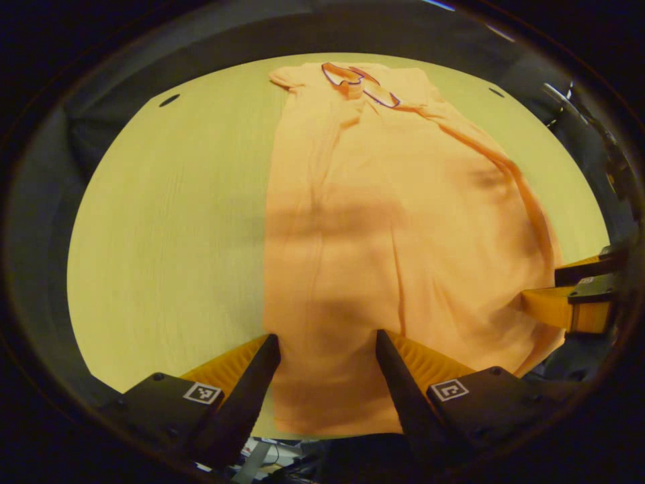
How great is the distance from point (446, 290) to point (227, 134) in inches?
11.64

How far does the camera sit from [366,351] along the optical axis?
0.137 meters

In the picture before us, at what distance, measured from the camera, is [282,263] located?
0.159 meters

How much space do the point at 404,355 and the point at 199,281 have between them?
0.529 ft

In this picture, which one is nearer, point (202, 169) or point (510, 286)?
point (510, 286)

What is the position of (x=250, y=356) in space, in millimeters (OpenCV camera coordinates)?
(-42, 74, 102)

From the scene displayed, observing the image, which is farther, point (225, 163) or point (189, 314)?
point (225, 163)

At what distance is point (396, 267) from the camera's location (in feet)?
0.507

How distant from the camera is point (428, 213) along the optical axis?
170 mm

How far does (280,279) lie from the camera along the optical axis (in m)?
0.155

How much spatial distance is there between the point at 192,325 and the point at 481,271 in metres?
0.257

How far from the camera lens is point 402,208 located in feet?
0.557

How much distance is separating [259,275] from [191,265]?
0.063m

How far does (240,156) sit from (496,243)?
0.912 ft

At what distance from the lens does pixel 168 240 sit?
0.538ft

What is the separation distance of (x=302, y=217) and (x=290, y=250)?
0.105 feet

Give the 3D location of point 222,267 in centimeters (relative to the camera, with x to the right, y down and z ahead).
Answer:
(-8.0, 2.3, 15.7)

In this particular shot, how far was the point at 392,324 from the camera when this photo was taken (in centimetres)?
14.2

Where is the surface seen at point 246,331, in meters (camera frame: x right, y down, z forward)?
(-0.057, 0.075, 0.142)

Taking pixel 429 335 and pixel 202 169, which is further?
pixel 202 169

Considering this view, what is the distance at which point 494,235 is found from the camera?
165 mm
